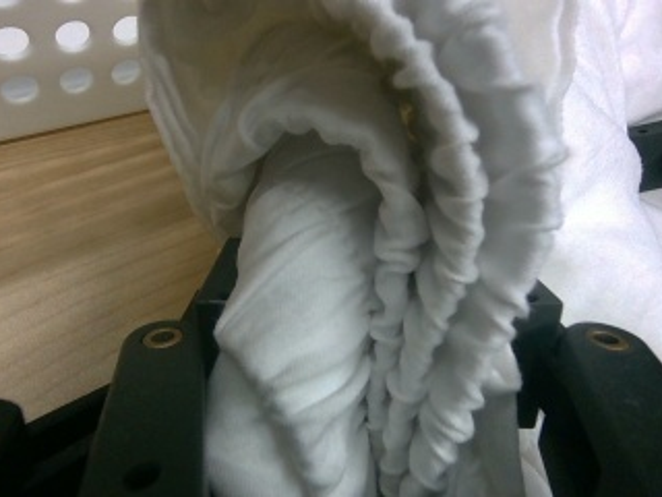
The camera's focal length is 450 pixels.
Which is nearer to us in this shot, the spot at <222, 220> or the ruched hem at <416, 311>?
ruched hem at <416, 311>
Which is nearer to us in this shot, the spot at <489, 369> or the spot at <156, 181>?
spot at <489, 369>
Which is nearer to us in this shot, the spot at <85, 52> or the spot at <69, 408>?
spot at <69, 408>
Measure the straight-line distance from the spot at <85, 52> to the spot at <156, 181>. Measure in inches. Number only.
1.7
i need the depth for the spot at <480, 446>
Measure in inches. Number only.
2.8
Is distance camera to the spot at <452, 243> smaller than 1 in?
No.
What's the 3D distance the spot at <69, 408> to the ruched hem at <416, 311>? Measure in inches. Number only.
2.2
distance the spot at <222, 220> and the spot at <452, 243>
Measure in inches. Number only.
2.2
